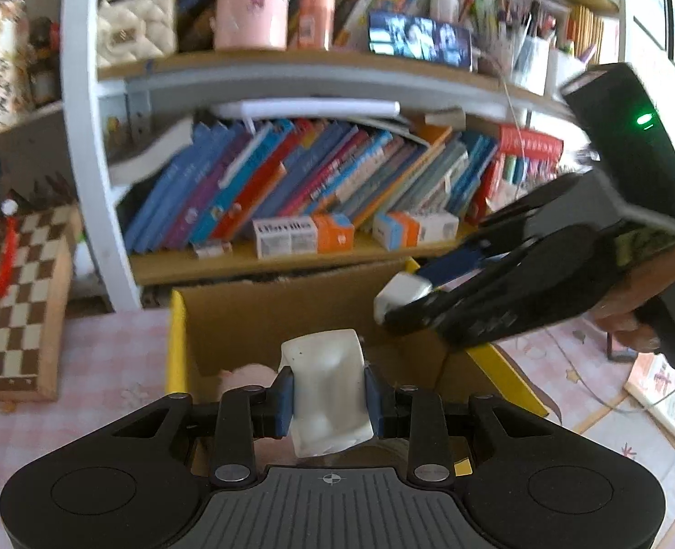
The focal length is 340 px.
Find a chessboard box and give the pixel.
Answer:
[18, 305]

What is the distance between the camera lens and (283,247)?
18.87 inches

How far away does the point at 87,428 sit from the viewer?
25.5cm

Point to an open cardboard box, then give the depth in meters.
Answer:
[223, 314], 0.302 meters

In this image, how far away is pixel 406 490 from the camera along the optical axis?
0.173 ft

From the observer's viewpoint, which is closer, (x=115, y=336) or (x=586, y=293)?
(x=586, y=293)

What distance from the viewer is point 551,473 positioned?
1.99 inches

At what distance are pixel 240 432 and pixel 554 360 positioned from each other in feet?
1.467

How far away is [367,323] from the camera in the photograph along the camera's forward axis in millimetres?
362

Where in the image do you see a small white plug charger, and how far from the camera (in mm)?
(399,291), 202 mm

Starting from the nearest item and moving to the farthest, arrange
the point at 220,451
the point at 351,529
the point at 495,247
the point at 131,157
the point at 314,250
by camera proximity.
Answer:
the point at 351,529 < the point at 220,451 < the point at 495,247 < the point at 131,157 < the point at 314,250

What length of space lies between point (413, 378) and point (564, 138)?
71.4 centimetres

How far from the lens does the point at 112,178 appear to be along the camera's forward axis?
0.356 m

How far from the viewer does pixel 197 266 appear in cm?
45.3

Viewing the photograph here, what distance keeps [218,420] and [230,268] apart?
405mm

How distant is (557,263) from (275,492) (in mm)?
119

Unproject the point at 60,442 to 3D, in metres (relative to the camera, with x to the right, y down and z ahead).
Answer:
(-0.288, 0.169, 0.231)

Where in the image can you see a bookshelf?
(287, 259)

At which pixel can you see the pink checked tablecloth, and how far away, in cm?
(105, 364), 33.1 cm

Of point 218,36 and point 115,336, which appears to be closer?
point 218,36

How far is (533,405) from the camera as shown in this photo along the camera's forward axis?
7.56 inches

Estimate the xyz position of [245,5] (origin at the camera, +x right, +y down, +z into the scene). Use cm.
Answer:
(-9.7, -29.0, 27.0)
